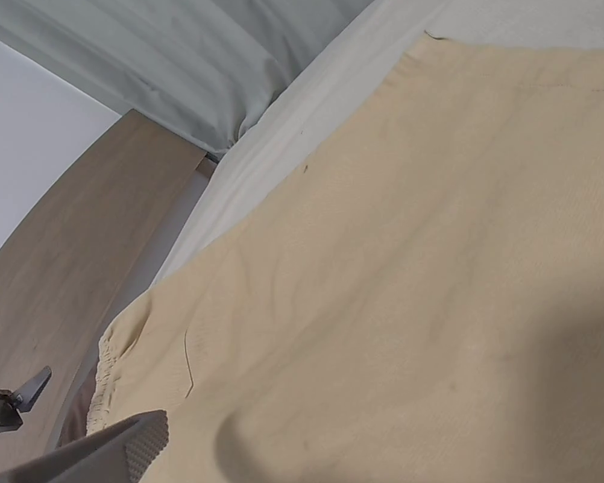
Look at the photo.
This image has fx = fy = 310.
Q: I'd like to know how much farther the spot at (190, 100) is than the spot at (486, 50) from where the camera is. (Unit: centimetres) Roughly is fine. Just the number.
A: 103
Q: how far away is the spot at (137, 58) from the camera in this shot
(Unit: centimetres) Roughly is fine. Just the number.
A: 105
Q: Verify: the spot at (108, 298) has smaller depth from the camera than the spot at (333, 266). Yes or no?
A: No
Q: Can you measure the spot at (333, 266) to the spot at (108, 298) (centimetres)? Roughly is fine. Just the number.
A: 95
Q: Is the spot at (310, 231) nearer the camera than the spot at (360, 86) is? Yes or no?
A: Yes
